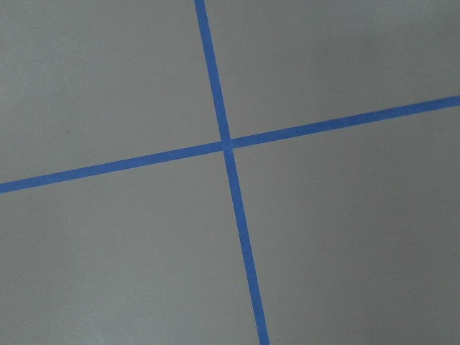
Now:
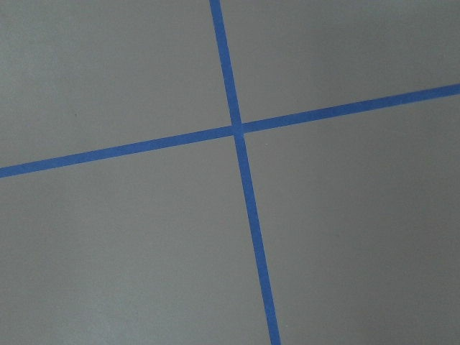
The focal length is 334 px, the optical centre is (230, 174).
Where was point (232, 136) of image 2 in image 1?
[221, 152]
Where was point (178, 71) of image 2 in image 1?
[168, 89]
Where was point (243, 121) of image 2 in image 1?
[232, 137]
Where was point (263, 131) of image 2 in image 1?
[252, 146]
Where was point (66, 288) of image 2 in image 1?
[60, 302]
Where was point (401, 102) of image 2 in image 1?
[385, 117]
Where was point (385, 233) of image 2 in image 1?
[372, 244]
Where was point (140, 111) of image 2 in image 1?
[132, 127]
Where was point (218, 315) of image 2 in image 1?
[210, 326]
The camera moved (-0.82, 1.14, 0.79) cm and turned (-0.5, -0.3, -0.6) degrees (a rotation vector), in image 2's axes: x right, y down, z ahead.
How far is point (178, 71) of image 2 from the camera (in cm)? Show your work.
In image 1: (168, 89)
Lens distortion: small
Corrected for the turn = (168, 89) rotated by (0.5, 0.3, 0.6) degrees = (171, 85)
Parallax in y = 85 − 71 = 14 px
Pixels from centre = 85 − 174 = -89 px
Depth = (focal length × move down − pixels from centre × move ahead) / parallax = (334 × 1.14 − (-89) × 0.79) / 14 = (380.76 − (-70.31)) / 14 = 451.07 / 14 = 32.2 cm
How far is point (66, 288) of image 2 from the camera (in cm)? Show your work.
In image 1: (60, 302)
Lens distortion: small
Corrected for the turn = (60, 302) rotated by (0.5, 0.3, 0.6) degrees = (61, 297)
Parallax in y = 297 − 288 = 9 px, too small to triangulate
Depth ≈ 34.3 cm
